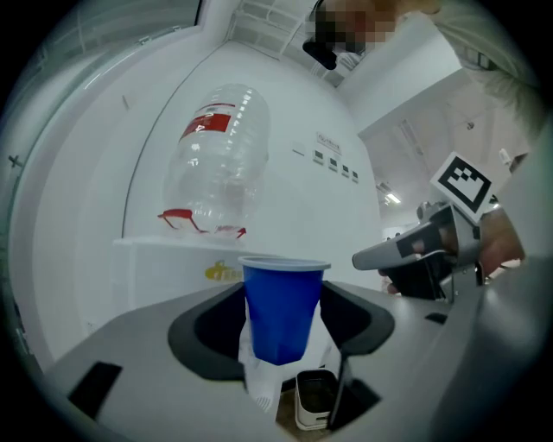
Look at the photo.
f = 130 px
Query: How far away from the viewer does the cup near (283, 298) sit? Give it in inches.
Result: 3.5 in
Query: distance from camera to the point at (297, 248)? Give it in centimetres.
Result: 59.8 cm
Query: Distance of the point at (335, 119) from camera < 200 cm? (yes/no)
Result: Yes
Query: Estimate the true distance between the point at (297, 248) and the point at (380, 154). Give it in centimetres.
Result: 368.8 cm
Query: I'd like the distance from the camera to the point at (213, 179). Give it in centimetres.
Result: 22.5 cm
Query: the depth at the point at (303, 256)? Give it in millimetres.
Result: 602 mm
